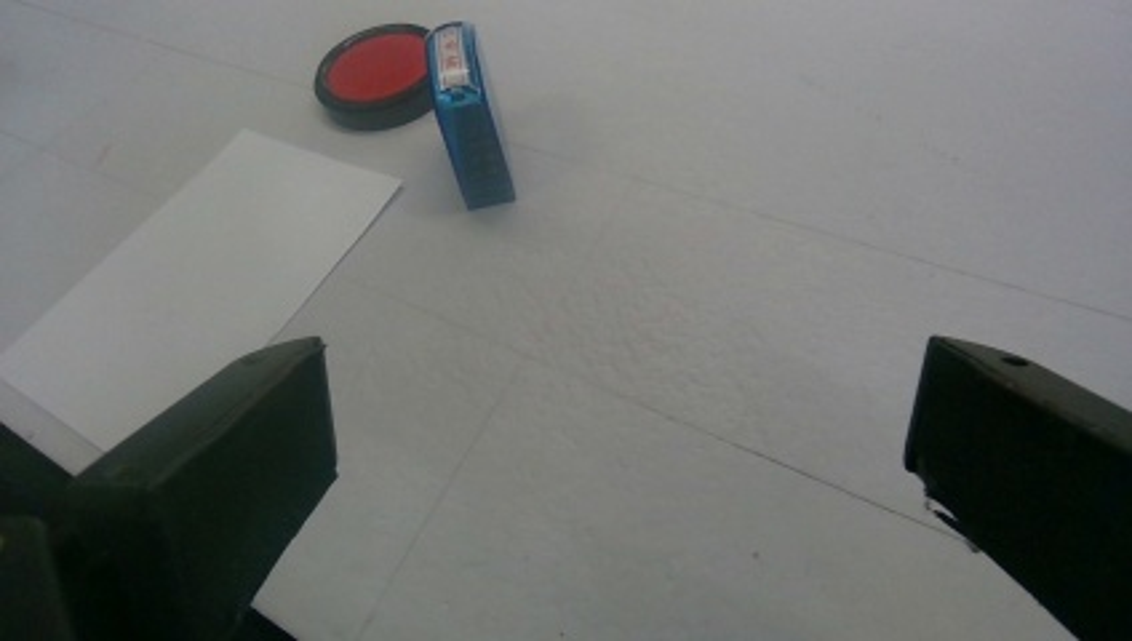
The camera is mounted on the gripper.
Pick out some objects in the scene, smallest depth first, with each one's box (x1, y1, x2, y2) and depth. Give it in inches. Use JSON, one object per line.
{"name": "white paper sheet", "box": [0, 131, 400, 449], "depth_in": 9.7}
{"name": "red ink pad", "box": [315, 24, 433, 131], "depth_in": 11.2}

